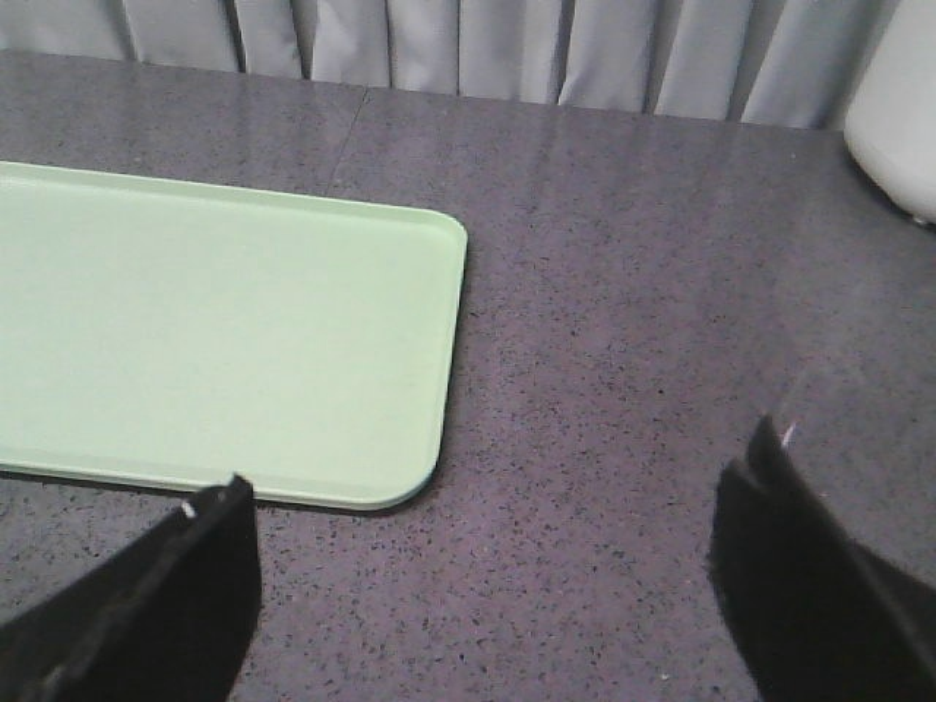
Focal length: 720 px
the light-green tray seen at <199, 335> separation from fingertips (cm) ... 34.4
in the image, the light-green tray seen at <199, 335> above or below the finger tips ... above
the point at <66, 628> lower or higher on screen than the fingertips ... lower
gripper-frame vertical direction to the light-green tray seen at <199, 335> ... down
